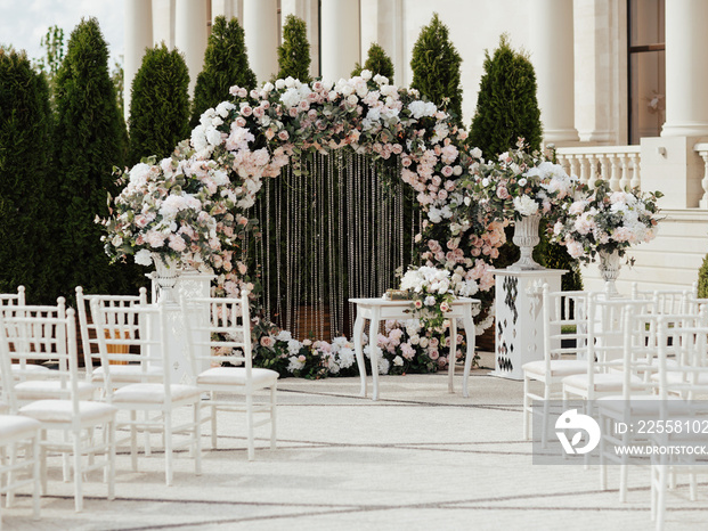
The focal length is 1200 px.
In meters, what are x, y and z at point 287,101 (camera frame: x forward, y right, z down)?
(13.08, -0.72, -1.79)

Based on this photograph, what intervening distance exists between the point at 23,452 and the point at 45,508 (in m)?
1.75

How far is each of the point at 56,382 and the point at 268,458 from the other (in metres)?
1.65

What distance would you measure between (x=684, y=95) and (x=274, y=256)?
22.9ft

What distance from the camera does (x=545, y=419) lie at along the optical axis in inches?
358

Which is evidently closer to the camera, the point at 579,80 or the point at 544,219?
the point at 544,219

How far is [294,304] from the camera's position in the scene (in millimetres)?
14233

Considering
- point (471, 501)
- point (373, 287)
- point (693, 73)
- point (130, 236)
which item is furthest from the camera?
point (693, 73)

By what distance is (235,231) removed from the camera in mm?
13420

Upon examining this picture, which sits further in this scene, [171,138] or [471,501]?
[171,138]

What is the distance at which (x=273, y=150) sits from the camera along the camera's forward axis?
13.4 meters

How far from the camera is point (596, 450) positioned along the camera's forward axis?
8.99m

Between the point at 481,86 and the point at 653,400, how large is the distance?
27.6ft

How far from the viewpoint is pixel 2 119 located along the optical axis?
1425 centimetres

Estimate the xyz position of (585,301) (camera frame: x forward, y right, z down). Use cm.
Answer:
(1002, 194, 30)

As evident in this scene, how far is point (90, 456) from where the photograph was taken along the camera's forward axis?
8.54 meters

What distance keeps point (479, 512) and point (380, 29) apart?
19.9 meters

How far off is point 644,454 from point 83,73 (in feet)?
29.7

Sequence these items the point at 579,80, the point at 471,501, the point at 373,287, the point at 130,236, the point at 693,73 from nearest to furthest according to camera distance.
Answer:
1. the point at 471,501
2. the point at 130,236
3. the point at 373,287
4. the point at 693,73
5. the point at 579,80

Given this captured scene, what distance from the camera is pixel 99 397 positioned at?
11887 millimetres

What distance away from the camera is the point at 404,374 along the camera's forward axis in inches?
540

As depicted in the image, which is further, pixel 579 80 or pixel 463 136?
pixel 579 80

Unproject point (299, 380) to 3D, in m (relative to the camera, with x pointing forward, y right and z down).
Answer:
(13.39, -0.61, 1.28)
